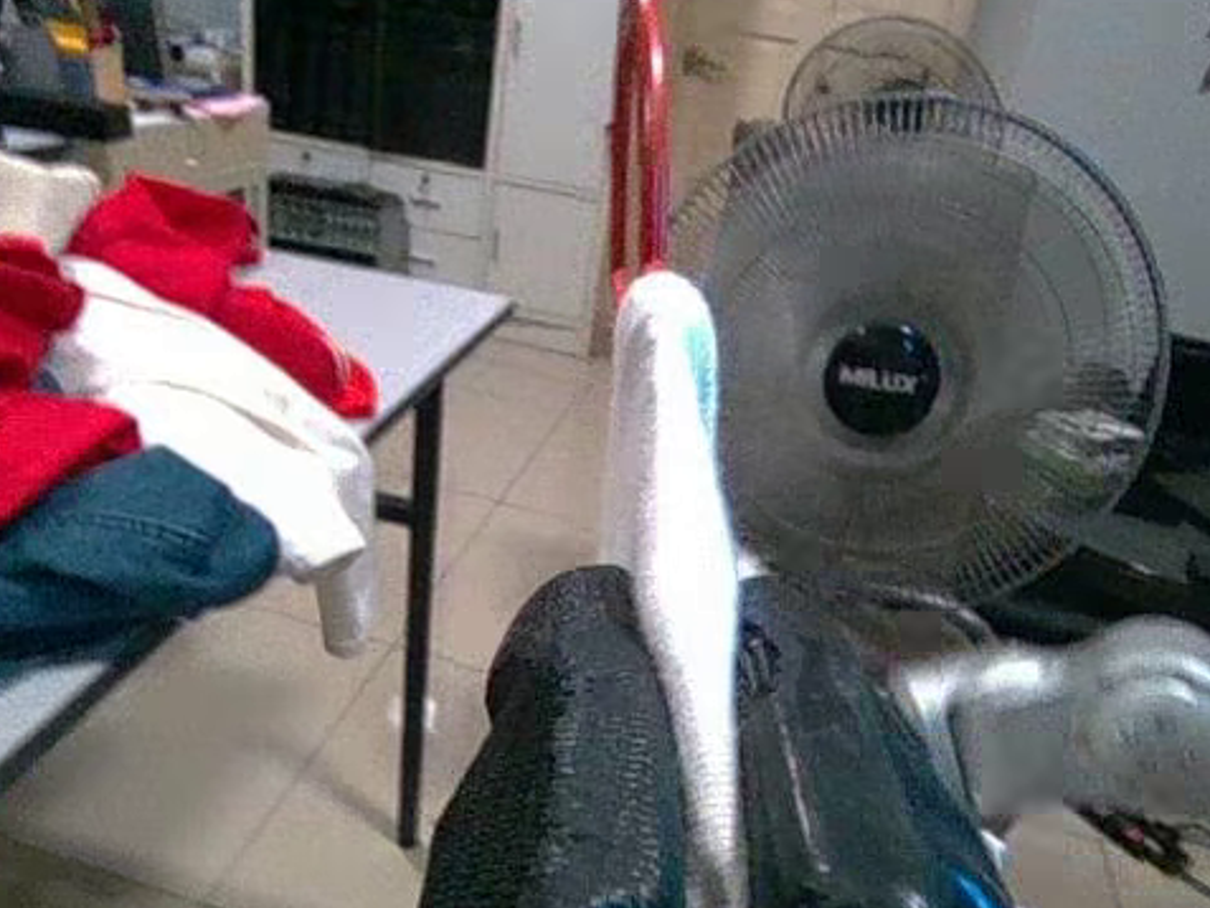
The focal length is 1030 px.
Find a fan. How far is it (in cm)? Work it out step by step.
Pixel: (927, 277)
Endpoints: (875, 99), (992, 593)
Size in the image = √((992 − 875)² + (593 − 99)²) = 508 px
Physical size ≈ 47.2 cm
Distance = focal length × physical size ÷ size in the image = 1030 × 47.2 ÷ 508 = 95.7 cm
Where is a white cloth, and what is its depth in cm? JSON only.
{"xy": [201, 391], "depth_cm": 58.1}
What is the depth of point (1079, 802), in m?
0.37
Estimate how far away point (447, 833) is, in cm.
6.8
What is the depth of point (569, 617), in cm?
8.0
